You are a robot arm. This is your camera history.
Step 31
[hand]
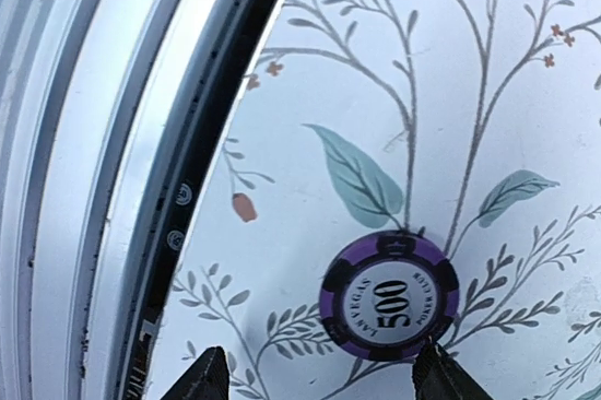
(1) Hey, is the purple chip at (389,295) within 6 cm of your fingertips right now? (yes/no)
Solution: Yes.
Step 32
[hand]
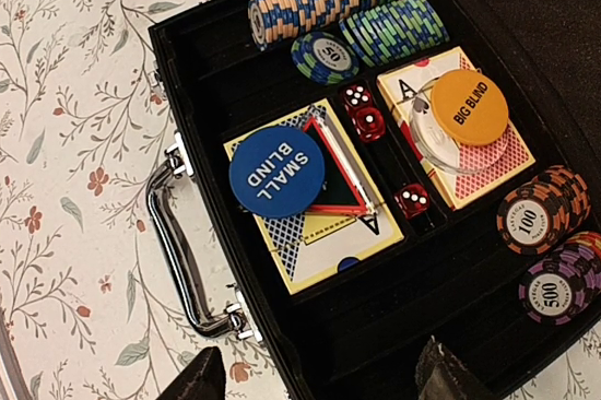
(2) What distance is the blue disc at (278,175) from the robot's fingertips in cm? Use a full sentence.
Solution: From the fingertips, the distance to the blue disc at (278,175) comes to 10.4 cm.
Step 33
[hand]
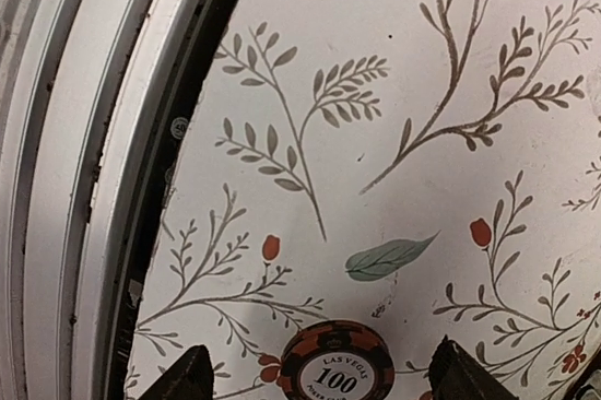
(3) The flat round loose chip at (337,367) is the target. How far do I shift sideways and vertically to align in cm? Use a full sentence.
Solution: Centering the claw on the flat round loose chip at (337,367) means moving it 0.6 cm right and 2.1 cm down.
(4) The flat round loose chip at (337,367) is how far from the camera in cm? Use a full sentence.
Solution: The camera sees the flat round loose chip at (337,367) at a depth of 11.4 cm.
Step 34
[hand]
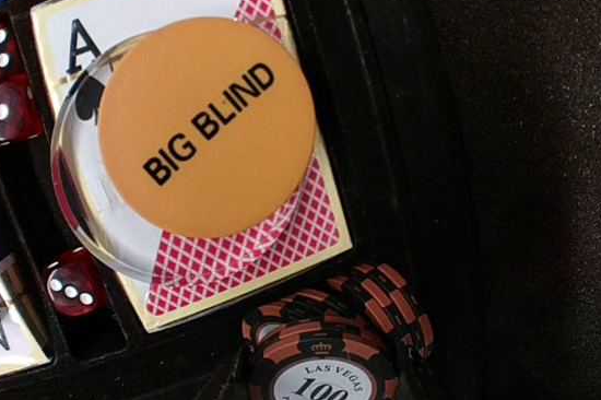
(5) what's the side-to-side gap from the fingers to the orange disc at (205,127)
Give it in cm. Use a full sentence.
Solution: I need to move sideways to line up with the orange disc at (205,127), and the move is 2.5 cm left.
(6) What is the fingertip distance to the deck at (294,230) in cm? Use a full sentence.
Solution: The separation between the fingertips and the deck at (294,230) measures 3.8 cm.
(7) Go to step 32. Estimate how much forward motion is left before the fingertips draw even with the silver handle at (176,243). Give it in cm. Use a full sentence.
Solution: The gripper's remaining advance to be level with the silver handle at (176,243) is 10.5 cm.
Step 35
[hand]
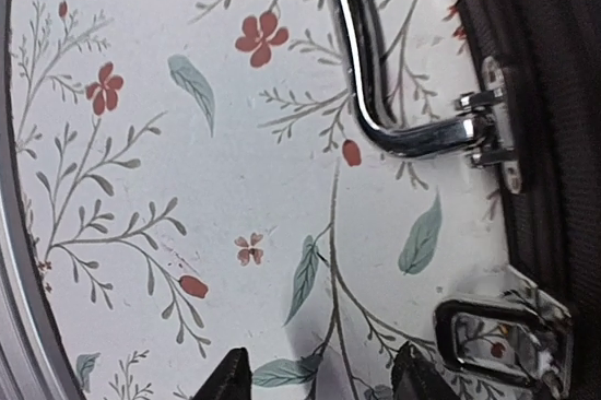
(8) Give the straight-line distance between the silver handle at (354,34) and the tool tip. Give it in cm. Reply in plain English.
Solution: Distance from the fingertips to the silver handle at (354,34): 9.4 cm.
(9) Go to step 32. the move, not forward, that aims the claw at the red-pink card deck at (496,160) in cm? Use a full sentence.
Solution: Getting the TCP in line with the red-pink card deck at (496,160) takes 10.2 cm right and 0.9 cm up.
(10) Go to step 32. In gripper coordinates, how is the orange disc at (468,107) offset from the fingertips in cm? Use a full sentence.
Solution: For the jaws to reach the orange disc at (468,107), they need to travel 8.3 cm right, 3.8 cm up and 12.9 cm forward.
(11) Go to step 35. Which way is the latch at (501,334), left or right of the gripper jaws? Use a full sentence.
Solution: Compared with the jaws, the latch at (501,334) is off to the right.
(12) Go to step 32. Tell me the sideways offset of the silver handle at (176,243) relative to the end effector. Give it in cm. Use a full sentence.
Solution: For the fingers to line up with the silver handle at (176,243), the hand should shift 8.3 cm left.
